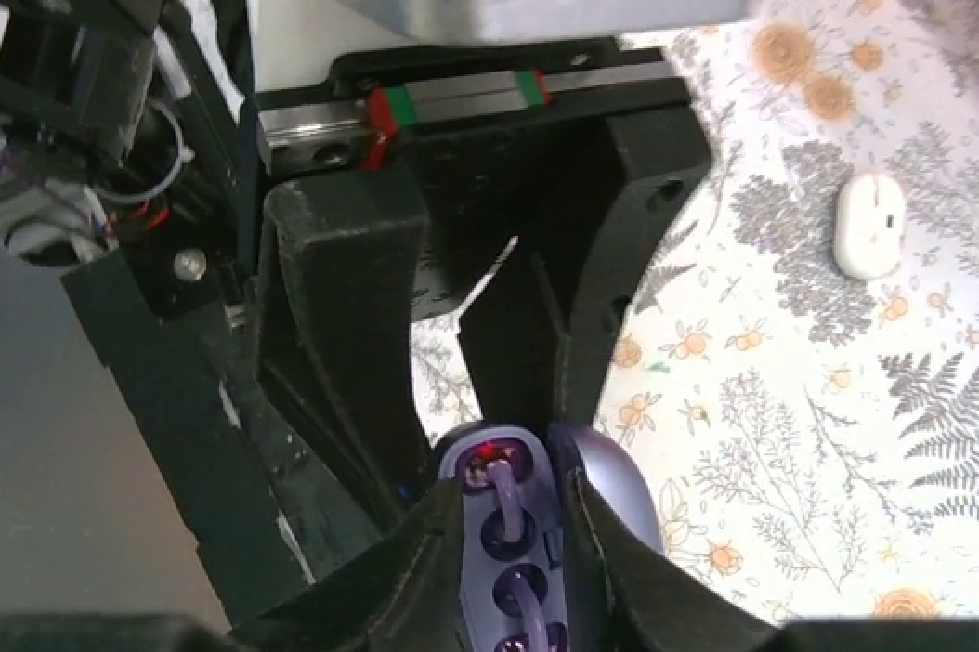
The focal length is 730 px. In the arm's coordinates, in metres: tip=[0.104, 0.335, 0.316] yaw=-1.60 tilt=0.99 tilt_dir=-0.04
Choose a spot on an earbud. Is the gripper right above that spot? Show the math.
Earbud: pixel (509, 504)
Where the gripper would land: (512, 493)
Gap right in the image ≈ -0.001 m
Gap up in the image ≈ -0.003 m
Image right, in the arm's axes = (cos(yaw), sin(yaw)) = (cos(-1.60), sin(-1.60)) = (-0.029, -1.000)
Image up, in the arm's axes = (-sin(yaw), cos(yaw)) = (1.000, -0.029)
Move = gap right × image right + gap up × image up = -0.001 × (-0.029, -1.000) + (-0.003) × (1.000, -0.029) = (-0.003, 0.001) m
Goal = tip + move = (0.104, 0.335) + (-0.003, 0.001) = (0.101, 0.336) m
Length of the move = √((-0.003)² + 0.001²) = 0.003 m
Lined up (within 0.02 m)? 0.003 < 0.02, so yes
